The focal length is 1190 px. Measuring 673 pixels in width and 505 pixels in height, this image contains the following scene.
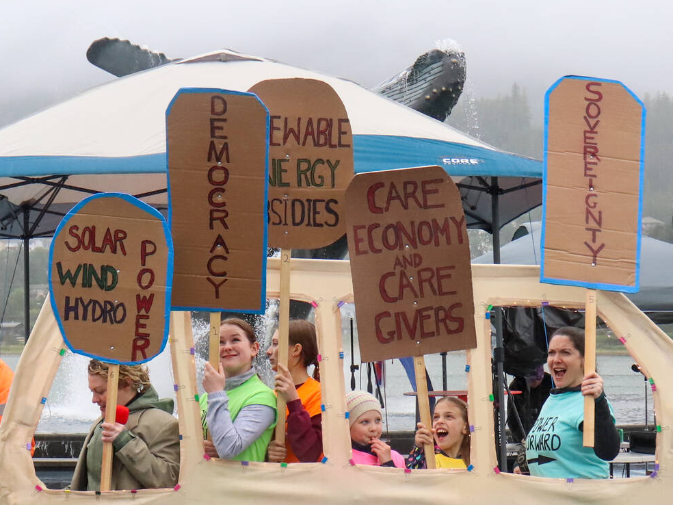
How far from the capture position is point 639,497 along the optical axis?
5142mm

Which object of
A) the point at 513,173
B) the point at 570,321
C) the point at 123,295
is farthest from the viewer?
the point at 570,321

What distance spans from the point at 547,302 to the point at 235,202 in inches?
57.6

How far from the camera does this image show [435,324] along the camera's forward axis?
5.13 meters

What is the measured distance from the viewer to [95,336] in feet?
16.3

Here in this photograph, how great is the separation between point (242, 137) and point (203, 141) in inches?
6.7

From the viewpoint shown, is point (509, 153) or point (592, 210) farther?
point (509, 153)

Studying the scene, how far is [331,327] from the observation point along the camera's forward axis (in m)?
5.26

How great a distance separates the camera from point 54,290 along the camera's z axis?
4926mm

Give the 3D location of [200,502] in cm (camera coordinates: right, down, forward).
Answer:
(-59, 109, 516)

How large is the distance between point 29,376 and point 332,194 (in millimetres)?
1550

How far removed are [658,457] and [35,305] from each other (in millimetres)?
11168

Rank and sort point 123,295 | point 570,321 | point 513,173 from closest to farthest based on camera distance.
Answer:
point 123,295, point 513,173, point 570,321

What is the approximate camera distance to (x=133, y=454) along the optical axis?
526cm

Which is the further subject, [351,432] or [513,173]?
[513,173]

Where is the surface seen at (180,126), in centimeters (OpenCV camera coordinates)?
(-67, -54, 518)

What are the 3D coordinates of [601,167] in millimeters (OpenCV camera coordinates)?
(1190, -381, 5376)

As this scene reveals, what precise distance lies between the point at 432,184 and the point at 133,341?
57.2 inches

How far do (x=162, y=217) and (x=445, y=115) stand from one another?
10229 mm

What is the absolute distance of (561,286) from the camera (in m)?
5.31

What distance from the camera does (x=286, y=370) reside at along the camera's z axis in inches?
204

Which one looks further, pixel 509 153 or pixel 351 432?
pixel 509 153

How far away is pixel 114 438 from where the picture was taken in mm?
5078
